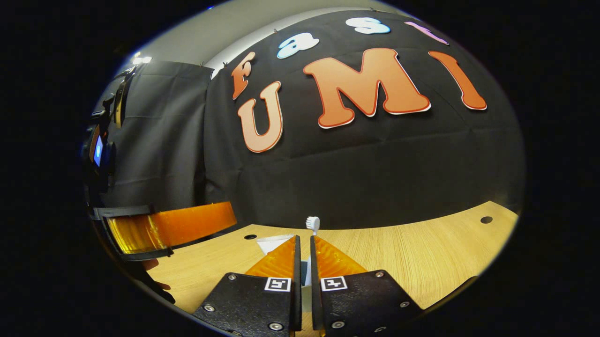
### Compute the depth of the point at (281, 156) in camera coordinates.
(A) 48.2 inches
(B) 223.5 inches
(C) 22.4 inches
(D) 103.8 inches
(C) 22.4 inches

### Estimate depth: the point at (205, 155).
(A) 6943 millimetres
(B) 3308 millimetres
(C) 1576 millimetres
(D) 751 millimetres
(D) 751 millimetres

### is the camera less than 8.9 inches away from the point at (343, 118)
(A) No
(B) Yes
(A) No

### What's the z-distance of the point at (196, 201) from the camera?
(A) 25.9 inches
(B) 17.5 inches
(A) 25.9 inches

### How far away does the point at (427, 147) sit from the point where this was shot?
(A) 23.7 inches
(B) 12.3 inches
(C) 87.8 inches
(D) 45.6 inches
(B) 12.3 inches

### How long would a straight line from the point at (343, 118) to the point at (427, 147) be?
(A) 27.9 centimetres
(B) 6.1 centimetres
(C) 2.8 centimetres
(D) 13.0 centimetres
(A) 27.9 centimetres

